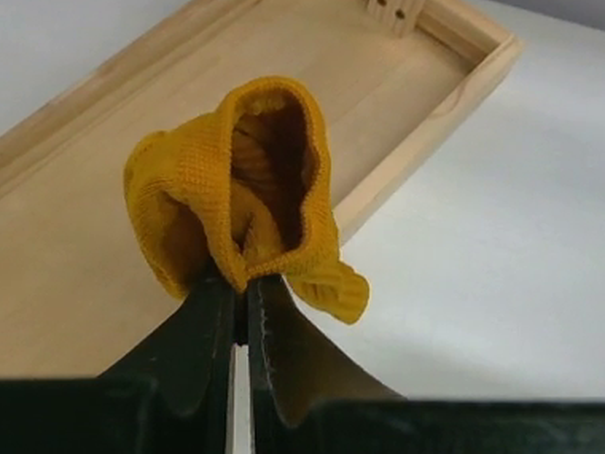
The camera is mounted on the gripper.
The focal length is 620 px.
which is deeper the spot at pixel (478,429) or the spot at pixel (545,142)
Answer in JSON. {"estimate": "spot at pixel (545,142)"}
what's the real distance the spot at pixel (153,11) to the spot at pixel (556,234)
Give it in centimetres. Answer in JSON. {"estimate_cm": 41.6}
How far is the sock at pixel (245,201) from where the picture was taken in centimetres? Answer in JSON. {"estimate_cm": 14.9}
